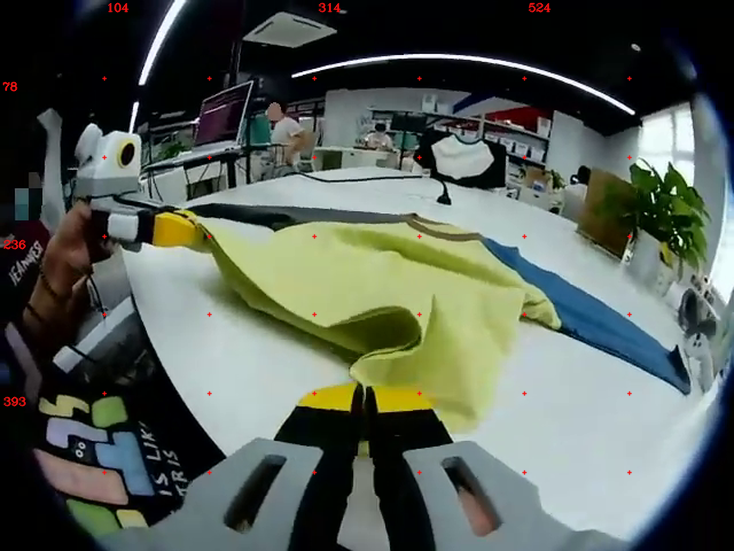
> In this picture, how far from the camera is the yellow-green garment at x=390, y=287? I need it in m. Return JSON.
{"value_m": 0.210}
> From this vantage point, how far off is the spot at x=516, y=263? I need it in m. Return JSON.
{"value_m": 0.273}
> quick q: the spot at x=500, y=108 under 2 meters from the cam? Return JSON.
{"value": false}
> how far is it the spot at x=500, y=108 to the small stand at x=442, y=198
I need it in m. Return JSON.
{"value_m": 5.184}
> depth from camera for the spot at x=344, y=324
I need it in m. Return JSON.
{"value_m": 0.142}
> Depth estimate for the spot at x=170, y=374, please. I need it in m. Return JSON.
{"value_m": 0.110}
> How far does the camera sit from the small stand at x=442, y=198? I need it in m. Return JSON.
{"value_m": 0.539}
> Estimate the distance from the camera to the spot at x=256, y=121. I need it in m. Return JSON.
{"value_m": 1.514}
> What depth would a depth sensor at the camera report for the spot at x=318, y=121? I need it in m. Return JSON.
{"value_m": 5.767}
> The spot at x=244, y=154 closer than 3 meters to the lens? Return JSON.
{"value": true}
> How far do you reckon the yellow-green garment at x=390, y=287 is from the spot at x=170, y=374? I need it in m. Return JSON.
{"value_m": 0.187}
